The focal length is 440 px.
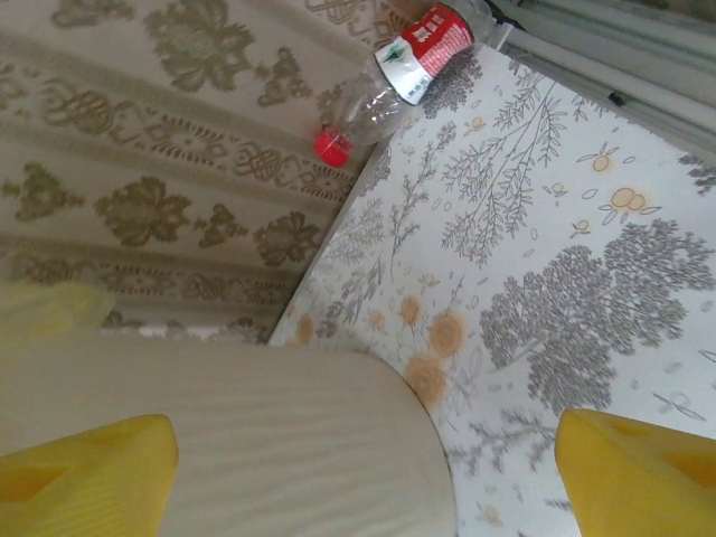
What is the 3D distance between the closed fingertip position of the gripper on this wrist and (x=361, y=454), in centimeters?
17.7

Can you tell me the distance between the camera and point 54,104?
28.2 cm

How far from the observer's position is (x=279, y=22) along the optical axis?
0.314 metres

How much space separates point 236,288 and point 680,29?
407 millimetres

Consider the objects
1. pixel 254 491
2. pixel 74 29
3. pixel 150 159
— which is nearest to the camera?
pixel 254 491

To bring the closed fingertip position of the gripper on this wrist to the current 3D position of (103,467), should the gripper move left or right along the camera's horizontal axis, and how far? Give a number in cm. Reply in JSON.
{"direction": "left", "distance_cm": 4.3}

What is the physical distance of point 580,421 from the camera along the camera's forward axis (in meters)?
0.085

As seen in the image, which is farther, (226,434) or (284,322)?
(284,322)

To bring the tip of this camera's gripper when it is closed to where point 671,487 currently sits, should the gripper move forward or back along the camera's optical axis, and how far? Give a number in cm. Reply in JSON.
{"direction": "back", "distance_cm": 3.2}

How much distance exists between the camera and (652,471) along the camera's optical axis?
0.213 ft

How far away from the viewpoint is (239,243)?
16.57 inches

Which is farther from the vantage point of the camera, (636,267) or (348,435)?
(348,435)

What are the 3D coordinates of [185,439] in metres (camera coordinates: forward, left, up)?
(0.195, 0.079, -0.077)

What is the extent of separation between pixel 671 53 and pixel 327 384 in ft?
0.927

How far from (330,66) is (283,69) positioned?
40mm

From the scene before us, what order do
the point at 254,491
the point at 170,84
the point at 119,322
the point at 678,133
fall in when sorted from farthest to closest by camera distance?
the point at 119,322
the point at 170,84
the point at 678,133
the point at 254,491

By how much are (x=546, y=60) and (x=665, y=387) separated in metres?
0.220

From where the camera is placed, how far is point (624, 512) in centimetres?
7.2

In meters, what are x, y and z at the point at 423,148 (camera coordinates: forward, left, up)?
(0.349, -0.050, 0.096)

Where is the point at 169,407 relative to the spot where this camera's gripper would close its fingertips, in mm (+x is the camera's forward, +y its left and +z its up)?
(110, 91, -30)

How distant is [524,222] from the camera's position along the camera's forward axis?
0.277 m

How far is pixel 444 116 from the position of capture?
13.20 inches

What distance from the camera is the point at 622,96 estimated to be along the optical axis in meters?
0.256

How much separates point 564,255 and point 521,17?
7.39 inches

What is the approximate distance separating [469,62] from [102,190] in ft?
0.962

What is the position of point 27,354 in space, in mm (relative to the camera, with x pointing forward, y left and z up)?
(196, 151, -39)

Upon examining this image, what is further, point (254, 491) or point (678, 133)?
point (678, 133)
